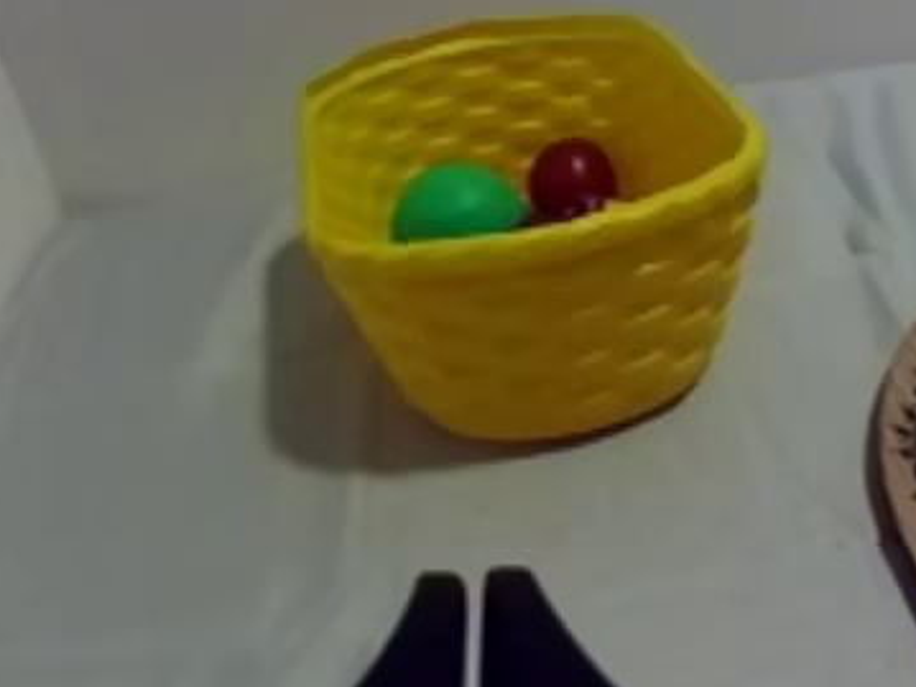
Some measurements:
- Which is the more distant of the basket and the green fruit at pixel (455, 208)?
- the green fruit
- is the basket over 30 cm wide
(yes/no)
- no
- What distance separates the small red fruit at pixel (575, 177) from the camera? Measure in cm. A rough figure will do.
- 53 cm
- Let me check the distance from the basket at pixel (537, 312) to the green fruit at pixel (455, 208). Measure in cm. A rough figure will do.
- 12 cm
